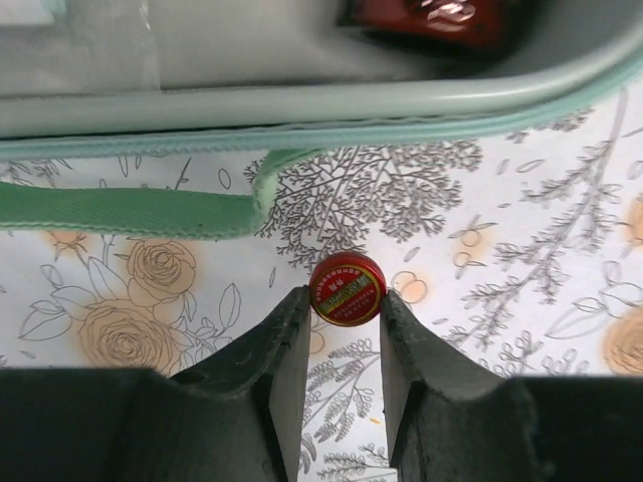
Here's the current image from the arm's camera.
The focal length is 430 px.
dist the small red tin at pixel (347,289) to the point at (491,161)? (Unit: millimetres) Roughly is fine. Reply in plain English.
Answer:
The distance from the small red tin at pixel (347,289) to the point at (491,161) is 69 millimeters.
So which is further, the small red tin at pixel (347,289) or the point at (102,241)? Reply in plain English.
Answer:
Comparing the point at (102,241) and the small red tin at pixel (347,289), the more distant object is the point at (102,241).
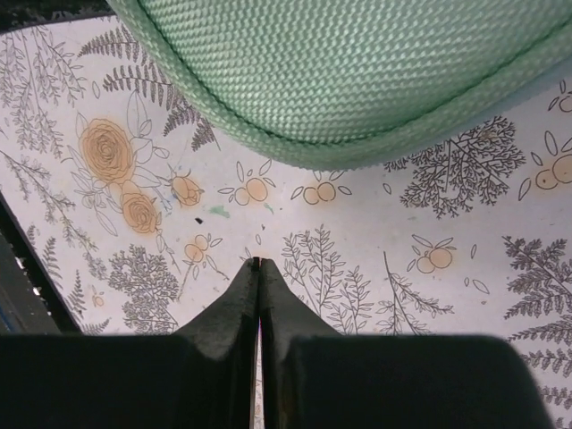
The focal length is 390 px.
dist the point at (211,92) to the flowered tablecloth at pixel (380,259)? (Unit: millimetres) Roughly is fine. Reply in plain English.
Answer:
The distance from the point at (211,92) to the flowered tablecloth at pixel (380,259) is 134 millimeters.
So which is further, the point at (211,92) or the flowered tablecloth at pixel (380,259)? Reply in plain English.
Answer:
Comparing the flowered tablecloth at pixel (380,259) and the point at (211,92), the more distant object is the flowered tablecloth at pixel (380,259).
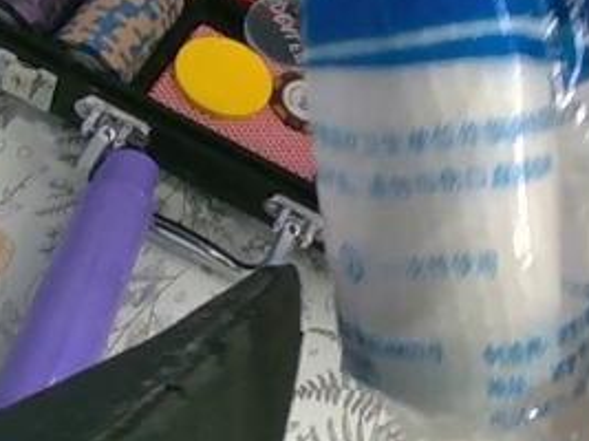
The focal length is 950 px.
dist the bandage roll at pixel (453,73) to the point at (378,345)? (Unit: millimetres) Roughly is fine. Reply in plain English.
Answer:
The distance from the bandage roll at pixel (453,73) to the point at (378,345) is 35 millimeters.
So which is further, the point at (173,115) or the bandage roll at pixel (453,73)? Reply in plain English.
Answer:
Comparing the bandage roll at pixel (453,73) and the point at (173,115), the more distant object is the point at (173,115).
